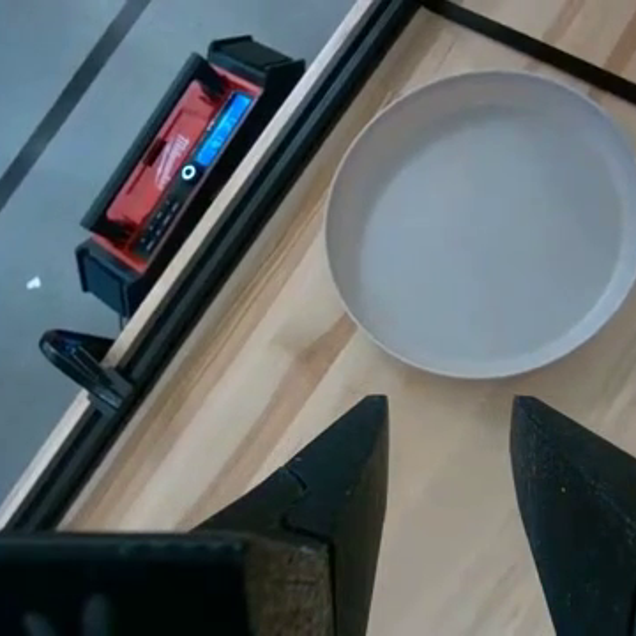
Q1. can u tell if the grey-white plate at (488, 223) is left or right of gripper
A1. right

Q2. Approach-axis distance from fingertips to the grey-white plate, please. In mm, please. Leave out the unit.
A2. 250

